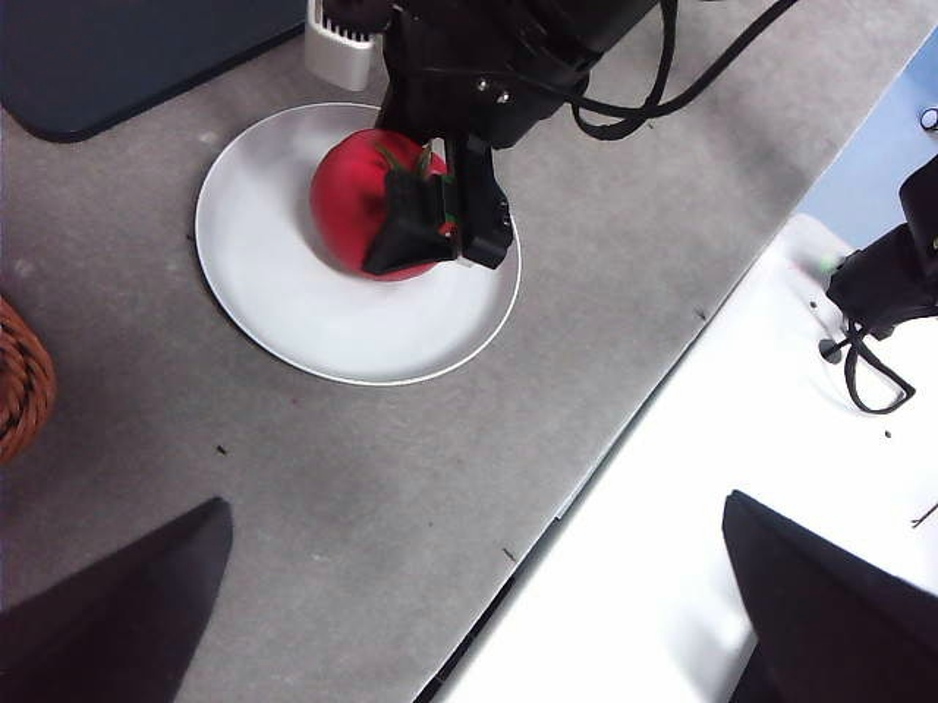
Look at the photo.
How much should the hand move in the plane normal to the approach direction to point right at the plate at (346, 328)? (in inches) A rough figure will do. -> Move 3 inches left and 2 inches down.
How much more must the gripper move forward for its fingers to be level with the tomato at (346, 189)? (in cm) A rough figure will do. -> Roughly 25 centimetres.
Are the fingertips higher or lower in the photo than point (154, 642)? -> In the photo, the fingertips appear higher than point (154, 642).
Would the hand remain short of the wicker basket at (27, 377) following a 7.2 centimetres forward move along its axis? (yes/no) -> Yes.
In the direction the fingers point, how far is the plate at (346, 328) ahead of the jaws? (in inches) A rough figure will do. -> Roughly 10 inches.
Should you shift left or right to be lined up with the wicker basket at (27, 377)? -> Left.
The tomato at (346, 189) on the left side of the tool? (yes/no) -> Yes.
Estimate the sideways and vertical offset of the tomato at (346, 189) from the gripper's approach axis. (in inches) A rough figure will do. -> Left by 3 inches, then up by 1 inch.
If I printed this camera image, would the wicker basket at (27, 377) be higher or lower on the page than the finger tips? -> In the camera image, the wicker basket at (27, 377) appears higher than the finger tips.
